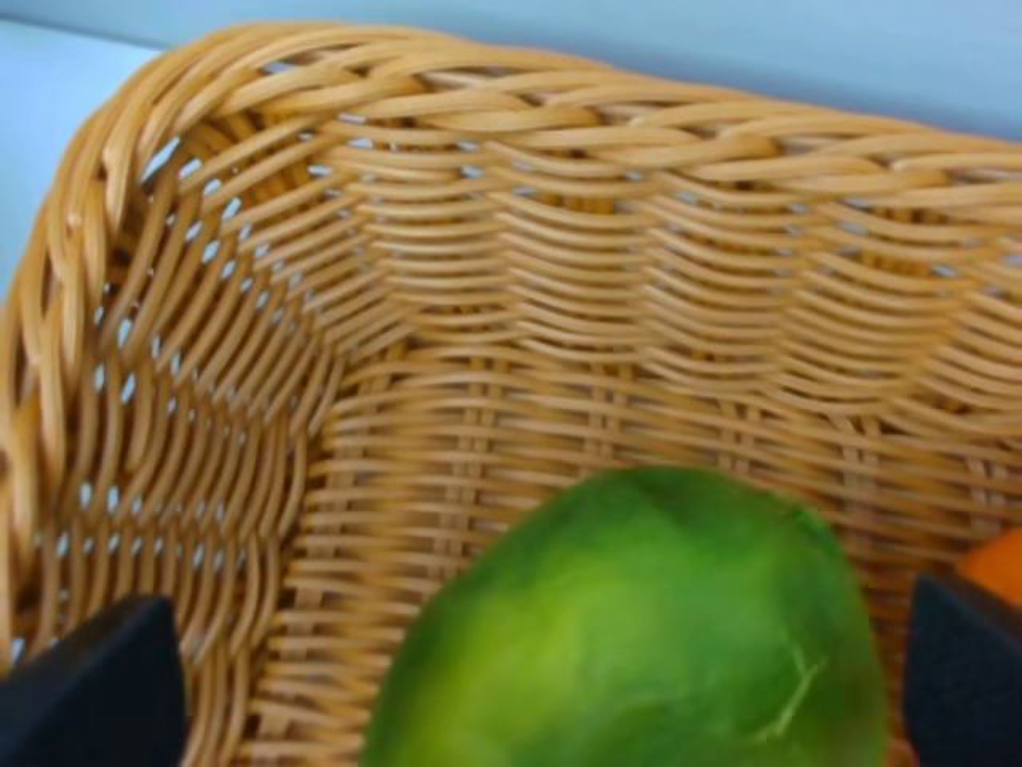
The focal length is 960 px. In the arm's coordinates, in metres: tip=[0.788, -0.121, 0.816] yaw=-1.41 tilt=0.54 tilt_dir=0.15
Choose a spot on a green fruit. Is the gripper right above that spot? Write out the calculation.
Green fruit: at (639, 625)
Where the gripper would land: (544, 633)
Gap right in the image ≈ 0.012 m
Gap up in the image ≈ 0.001 m
Image right, in the arm's axes = (cos(yaw), sin(yaw)) = (cos(-1.41), sin(-1.41)) = (0.160, -0.987)
Image up, in the arm's axes = (-sin(yaw), cos(yaw)) = (0.987, 0.160)
Move = gap right × image right + gap up × image up = 0.012 × (0.160, -0.987) + 0.001 × (0.987, 0.160) = (0.003, -0.012) m
Target = tip + move = (0.788, -0.121) + (0.003, -0.012) = (0.791, -0.133) m
Distance to move = √(0.003² + (-0.012)²) = 0.012 m
Lined up (within 0.02 m)? 0.012 < 0.02, so yes
